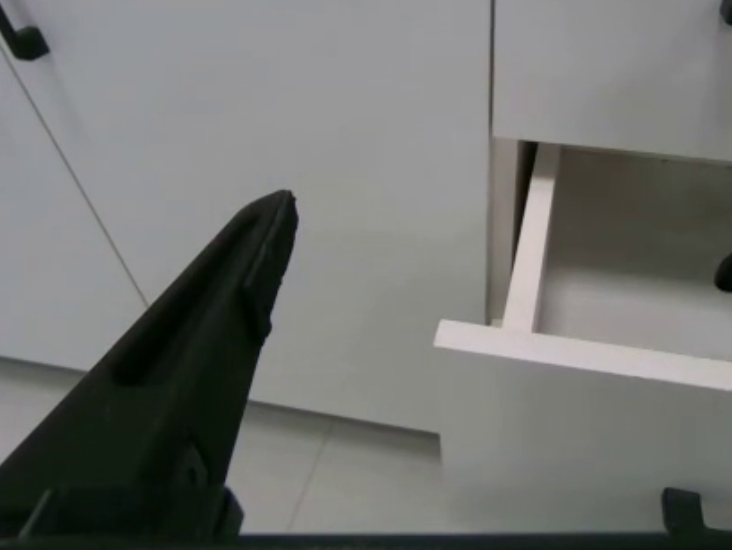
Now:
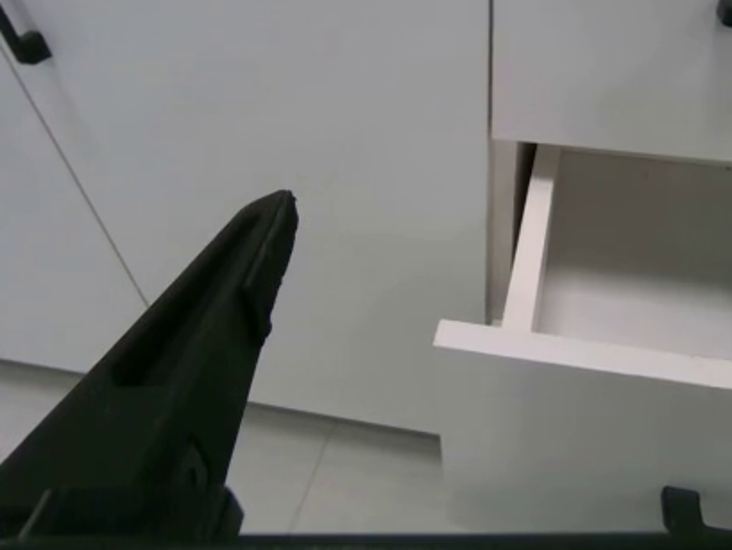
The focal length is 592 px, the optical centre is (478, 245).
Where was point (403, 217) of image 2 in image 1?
[403, 216]
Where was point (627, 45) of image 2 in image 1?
[629, 44]
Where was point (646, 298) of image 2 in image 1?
[647, 297]
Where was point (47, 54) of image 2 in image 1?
[45, 50]
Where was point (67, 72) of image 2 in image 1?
[64, 69]
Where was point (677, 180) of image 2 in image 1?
[677, 179]
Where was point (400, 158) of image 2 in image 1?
[400, 157]
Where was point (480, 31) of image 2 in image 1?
[481, 29]
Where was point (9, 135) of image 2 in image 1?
[7, 132]
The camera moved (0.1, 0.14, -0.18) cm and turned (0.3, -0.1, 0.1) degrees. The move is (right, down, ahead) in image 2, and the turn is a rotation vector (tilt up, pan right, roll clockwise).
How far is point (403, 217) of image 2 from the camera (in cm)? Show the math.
Match in image 1: (403, 216)
Lens distortion: small
Corrected for the turn = (403, 216) rotated by (-0.3, 0.1, -0.1) degrees = (404, 219)
Parallax in y = 219 - 217 = 2 px, too small to triangulate
Estimated depth ≈ 50.6 cm
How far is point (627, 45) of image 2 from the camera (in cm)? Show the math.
Match in image 1: (629, 44)
Lens distortion: small
Corrected for the turn = (629, 44) rotated by (-0.3, 0.1, -0.1) degrees = (629, 47)
Parallax in x = 629 - 627 = 2 px, too small to triangulate
Estimated depth ≈ 36.9 cm
